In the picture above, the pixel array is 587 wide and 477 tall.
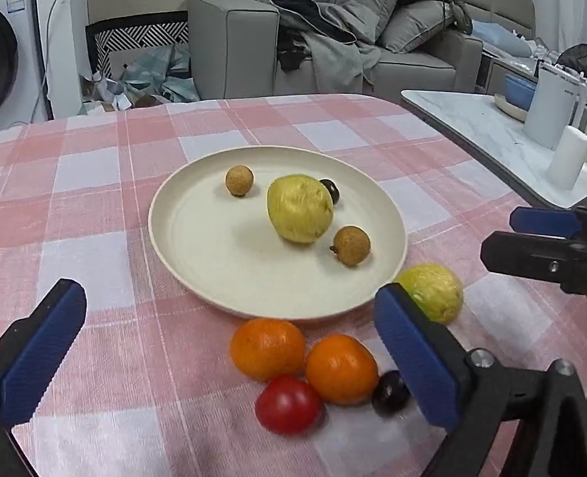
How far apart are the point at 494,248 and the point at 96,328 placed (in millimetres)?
224

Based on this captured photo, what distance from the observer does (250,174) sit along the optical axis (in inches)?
11.56

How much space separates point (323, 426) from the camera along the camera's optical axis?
16.9 cm

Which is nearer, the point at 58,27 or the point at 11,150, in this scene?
the point at 11,150

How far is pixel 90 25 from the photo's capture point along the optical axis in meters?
1.148

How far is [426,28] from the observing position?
1350 mm

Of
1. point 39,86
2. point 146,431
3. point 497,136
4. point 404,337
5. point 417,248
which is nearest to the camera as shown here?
point 404,337

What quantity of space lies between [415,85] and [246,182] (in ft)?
4.433

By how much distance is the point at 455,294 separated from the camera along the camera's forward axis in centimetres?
19.6

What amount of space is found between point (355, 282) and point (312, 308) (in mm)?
41

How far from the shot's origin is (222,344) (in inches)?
7.85

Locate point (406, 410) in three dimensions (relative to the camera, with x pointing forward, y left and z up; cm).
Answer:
(17.9, -7.0, -10.3)

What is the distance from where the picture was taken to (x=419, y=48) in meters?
1.539

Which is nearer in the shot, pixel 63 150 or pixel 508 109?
pixel 63 150

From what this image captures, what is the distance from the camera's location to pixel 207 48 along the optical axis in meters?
1.156

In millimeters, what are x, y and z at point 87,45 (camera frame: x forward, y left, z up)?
(1185, 917, 863)

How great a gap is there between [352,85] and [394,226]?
1.070 m

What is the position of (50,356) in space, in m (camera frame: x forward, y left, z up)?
(0.074, 0.064, -0.036)

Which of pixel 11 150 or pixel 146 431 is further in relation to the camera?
pixel 11 150

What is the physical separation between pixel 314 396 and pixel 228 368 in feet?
0.183

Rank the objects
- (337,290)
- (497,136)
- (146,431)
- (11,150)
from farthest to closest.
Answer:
1. (497,136)
2. (11,150)
3. (337,290)
4. (146,431)

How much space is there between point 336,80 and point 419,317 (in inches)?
47.19

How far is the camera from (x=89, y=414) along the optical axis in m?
0.146
